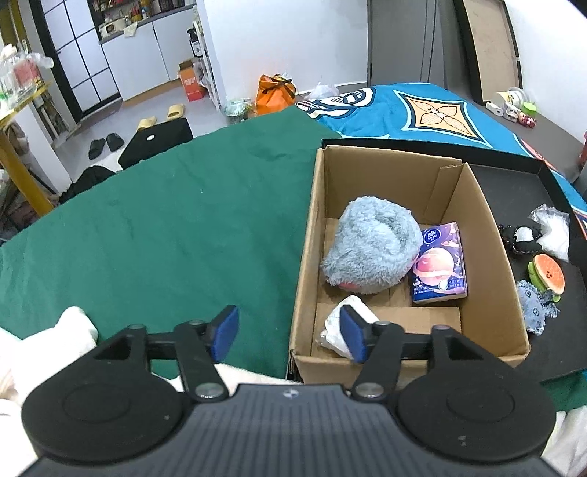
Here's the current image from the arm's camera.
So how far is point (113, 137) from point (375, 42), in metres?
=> 1.76 meters.
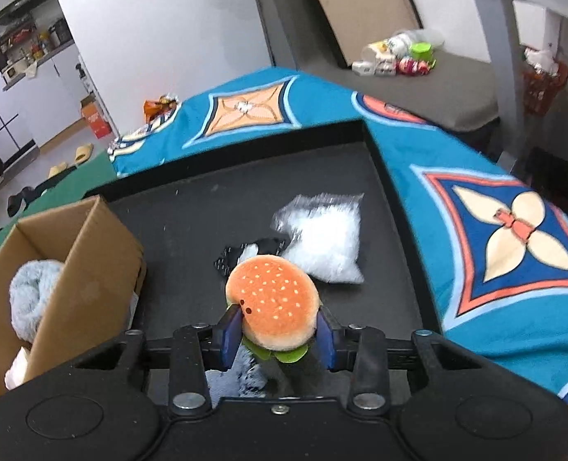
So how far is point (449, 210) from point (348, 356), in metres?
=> 0.22 meters.
